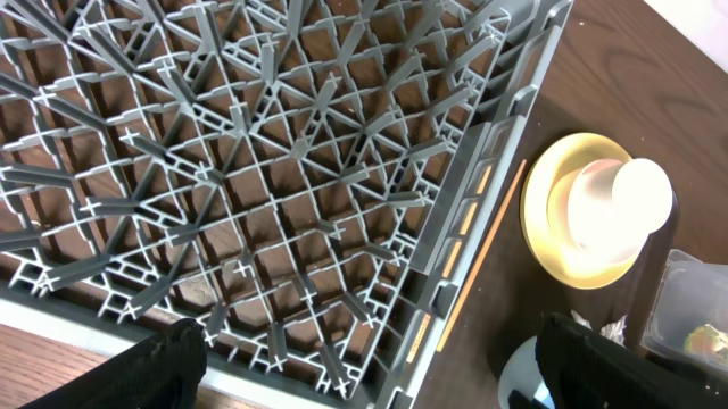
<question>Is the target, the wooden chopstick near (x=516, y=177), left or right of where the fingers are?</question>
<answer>right</answer>
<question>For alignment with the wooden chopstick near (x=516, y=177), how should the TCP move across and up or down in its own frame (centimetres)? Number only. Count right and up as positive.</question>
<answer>17.5, -8.8</answer>
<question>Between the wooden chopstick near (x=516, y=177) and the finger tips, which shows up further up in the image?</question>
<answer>the wooden chopstick near (x=516, y=177)</answer>
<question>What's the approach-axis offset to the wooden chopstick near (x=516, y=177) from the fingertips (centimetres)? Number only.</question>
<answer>32.9</answer>
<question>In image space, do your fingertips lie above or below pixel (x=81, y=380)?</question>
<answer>above</answer>
